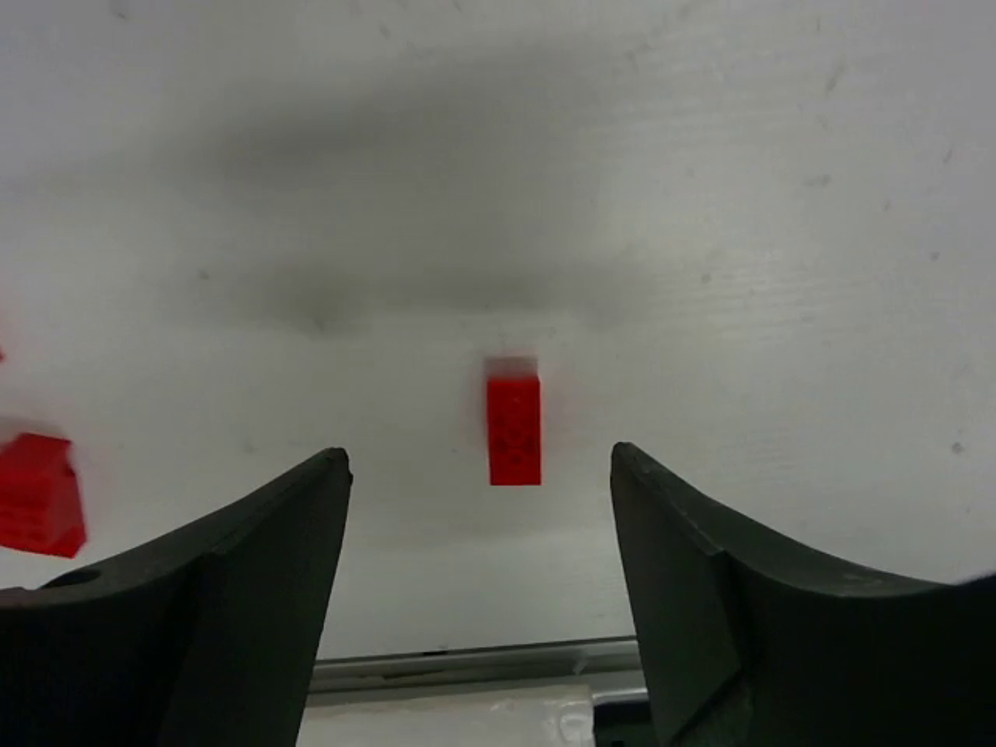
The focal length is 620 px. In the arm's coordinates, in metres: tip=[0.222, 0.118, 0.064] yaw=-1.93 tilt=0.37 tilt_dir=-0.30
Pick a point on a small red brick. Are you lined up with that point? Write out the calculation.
Small red brick: at (514, 430)
Where the gripper would land: (486, 381)
Offset right in the picture ≈ 0.008 m
Offset up in the picture ≈ -0.013 m
Picture right, in the arm's axes = (cos(yaw), sin(yaw)) = (cos(-1.93), sin(-1.93)) = (-0.352, -0.936)
Picture up, in the arm's axes = (-sin(yaw), cos(yaw)) = (0.936, -0.352)
Move = offset right × picture right + offset up × picture up = 0.008 × (-0.352, -0.936) + (-0.013) × (0.936, -0.352) = (-0.015, -0.003) m
Goal = tip + move = (0.222, 0.118) + (-0.015, -0.003) = (0.207, 0.115) m
Distance to move = √((-0.015)² + (-0.003)²) = 0.015 m
Lined up (within 0.02 m)? 0.015 < 0.02, so yes
